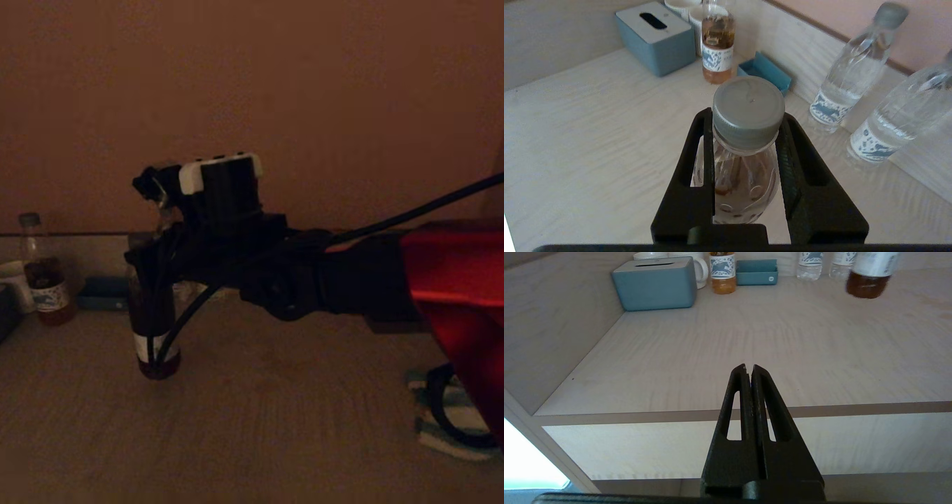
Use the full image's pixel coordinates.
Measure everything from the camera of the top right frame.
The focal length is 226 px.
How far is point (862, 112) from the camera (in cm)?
38.7
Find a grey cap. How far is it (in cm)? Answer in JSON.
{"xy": [748, 108], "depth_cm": 10.8}
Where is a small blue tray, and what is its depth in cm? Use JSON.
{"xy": [765, 71], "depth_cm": 49.1}
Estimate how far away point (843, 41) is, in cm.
36.3
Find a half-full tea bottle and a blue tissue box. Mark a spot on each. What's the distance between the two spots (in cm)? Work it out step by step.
Half-full tea bottle: at (718, 45), depth ~ 42.6 cm
Blue tissue box: at (655, 37), depth ~ 45.1 cm
Gap in the image plane ~ 12.8 cm
Depth gap = 45.1 - 42.6 = 2.5 cm
Total distance = sqrt(gap in the image plane**2 + depth gap**2) = sqrt(12.8**2 + 2.5**2) = 13.0 cm
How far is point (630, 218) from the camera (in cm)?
32.3
